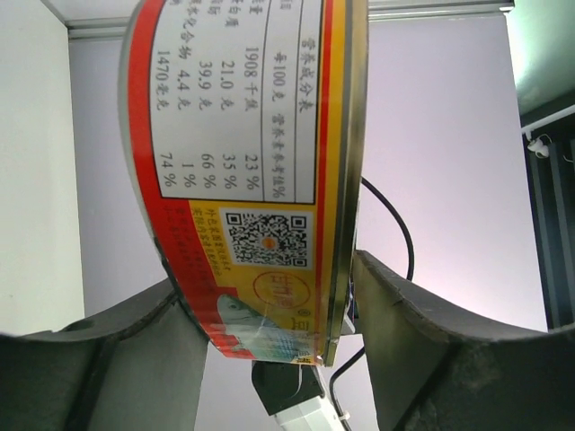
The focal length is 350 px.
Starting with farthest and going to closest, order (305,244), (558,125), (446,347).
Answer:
(558,125), (305,244), (446,347)

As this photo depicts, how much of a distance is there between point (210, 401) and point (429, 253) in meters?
0.534

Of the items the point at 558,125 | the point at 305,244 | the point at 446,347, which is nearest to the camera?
the point at 446,347

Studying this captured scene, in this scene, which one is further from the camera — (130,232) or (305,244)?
(130,232)

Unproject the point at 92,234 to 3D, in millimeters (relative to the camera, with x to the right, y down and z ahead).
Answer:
(-390, 37, 686)

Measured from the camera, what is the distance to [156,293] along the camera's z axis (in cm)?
9.8

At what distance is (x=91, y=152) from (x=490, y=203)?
831 mm

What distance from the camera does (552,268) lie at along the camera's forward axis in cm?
198.7

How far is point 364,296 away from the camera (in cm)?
13.1

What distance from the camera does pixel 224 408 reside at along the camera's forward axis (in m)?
0.687

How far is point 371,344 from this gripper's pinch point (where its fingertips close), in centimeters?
5.0

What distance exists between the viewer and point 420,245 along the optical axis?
72.4 centimetres

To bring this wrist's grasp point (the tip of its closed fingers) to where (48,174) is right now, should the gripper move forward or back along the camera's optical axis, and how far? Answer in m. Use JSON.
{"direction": "forward", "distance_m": 0.421}

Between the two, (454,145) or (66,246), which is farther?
(454,145)

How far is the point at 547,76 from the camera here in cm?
161.6

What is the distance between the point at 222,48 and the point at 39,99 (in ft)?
2.142

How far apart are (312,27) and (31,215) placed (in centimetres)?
59.7

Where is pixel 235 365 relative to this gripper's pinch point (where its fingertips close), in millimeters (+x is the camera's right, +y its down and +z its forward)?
(-106, 278, 543)

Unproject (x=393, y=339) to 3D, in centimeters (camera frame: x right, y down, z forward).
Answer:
(2.8, 3.3, 9.4)

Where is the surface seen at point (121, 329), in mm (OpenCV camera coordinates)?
(-34, 23, 70)

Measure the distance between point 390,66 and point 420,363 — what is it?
0.769 meters

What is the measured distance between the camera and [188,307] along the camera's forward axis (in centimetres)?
10.0

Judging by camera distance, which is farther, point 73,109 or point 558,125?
point 558,125

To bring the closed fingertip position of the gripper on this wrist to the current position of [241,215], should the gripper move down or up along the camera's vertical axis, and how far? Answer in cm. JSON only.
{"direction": "up", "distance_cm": 1.9}

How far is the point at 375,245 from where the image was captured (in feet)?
2.364

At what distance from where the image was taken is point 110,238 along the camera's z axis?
27.52 inches

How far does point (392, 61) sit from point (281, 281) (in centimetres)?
76.3
